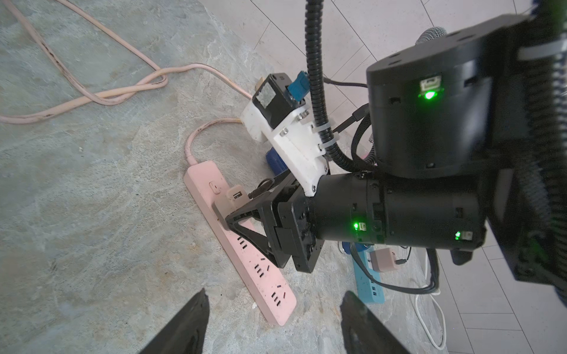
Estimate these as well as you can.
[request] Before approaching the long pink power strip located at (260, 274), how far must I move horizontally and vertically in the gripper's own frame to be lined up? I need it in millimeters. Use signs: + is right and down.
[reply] (-20, 142)
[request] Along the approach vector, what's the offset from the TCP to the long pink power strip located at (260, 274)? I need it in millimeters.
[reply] 133
